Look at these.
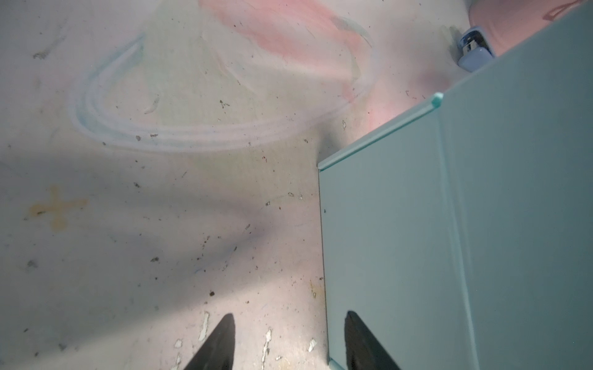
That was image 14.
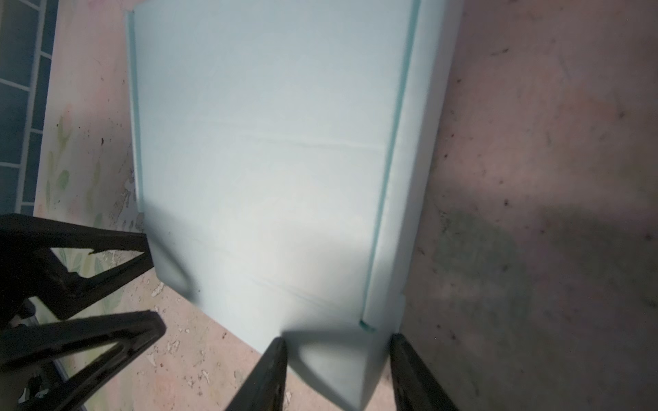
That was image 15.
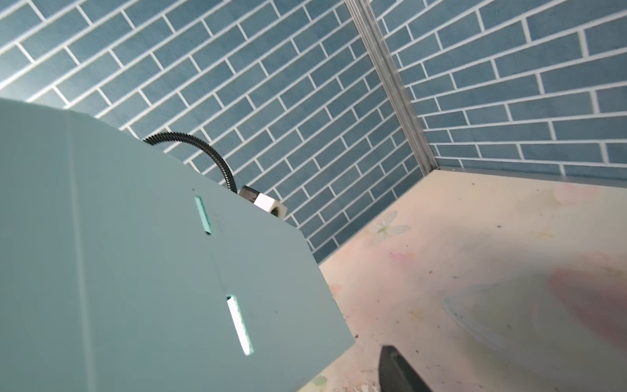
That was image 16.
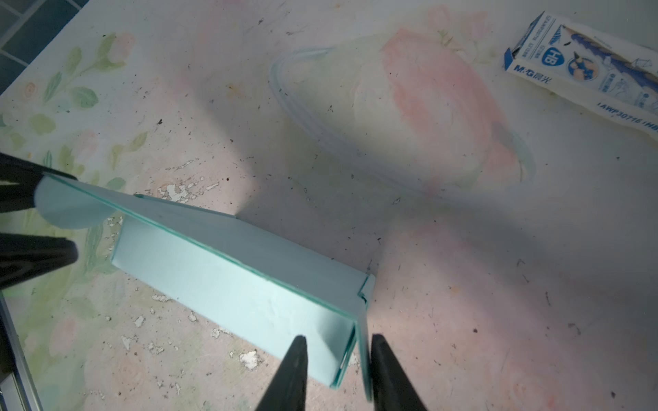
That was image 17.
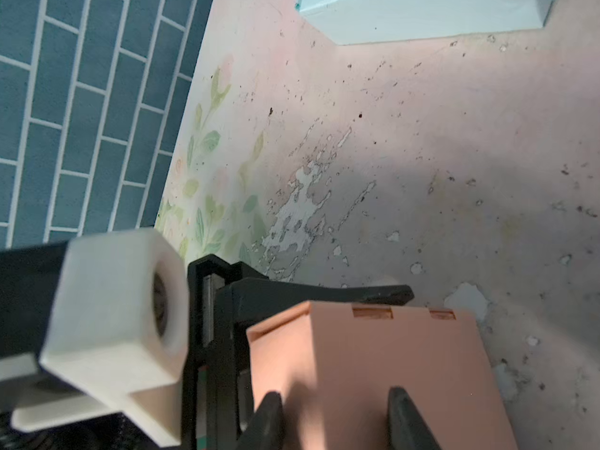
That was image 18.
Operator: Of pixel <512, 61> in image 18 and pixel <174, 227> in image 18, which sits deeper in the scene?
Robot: pixel <174, 227> in image 18
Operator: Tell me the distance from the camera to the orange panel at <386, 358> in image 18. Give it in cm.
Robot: 10.3
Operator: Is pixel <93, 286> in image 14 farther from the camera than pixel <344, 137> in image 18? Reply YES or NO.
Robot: NO
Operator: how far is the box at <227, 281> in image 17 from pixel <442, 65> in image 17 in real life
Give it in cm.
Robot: 25.6
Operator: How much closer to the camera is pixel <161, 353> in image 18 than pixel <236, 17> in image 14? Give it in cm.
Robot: 9.6
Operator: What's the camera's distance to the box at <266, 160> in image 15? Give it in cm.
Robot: 8.5
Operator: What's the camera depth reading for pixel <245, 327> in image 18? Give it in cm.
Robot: 14.6
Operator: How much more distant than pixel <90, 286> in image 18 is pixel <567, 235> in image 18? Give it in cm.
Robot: 4.5
